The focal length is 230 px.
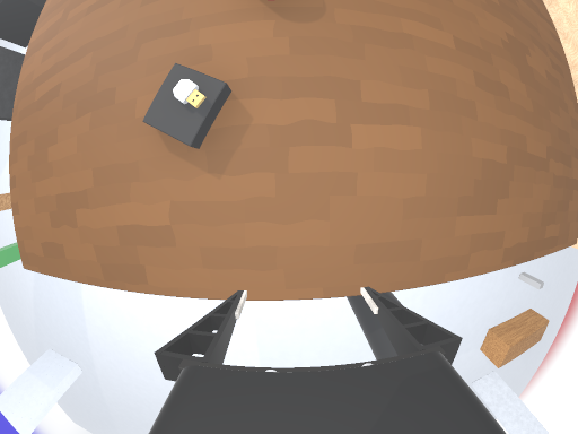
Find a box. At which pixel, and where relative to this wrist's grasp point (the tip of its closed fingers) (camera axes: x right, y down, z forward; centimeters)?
[186, 115], offset (-9.6, -13.6, 1.4)

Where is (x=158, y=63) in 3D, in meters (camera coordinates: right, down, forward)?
(-0.135, -0.158, 0.175)

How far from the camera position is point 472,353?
1.355 metres

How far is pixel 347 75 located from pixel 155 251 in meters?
0.257

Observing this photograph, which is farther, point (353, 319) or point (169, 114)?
point (353, 319)

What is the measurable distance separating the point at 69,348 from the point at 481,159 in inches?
121.06

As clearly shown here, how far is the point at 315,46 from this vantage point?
17.7 cm

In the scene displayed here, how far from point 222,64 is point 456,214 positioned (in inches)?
11.23

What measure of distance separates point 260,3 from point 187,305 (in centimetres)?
138.0

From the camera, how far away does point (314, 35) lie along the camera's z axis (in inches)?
6.87

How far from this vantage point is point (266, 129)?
0.629 feet

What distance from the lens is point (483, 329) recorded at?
4.288 ft

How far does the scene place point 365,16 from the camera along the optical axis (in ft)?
0.554

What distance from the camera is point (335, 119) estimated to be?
0.626 feet

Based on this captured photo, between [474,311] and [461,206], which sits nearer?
[461,206]

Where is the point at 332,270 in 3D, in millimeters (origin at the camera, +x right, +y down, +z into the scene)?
(42, 52, 216)

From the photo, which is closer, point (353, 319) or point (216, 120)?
point (216, 120)

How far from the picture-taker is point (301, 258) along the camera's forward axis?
0.213 m

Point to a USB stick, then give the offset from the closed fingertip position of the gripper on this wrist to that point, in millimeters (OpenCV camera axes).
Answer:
(189, 93), offset (-91, -152, 4)
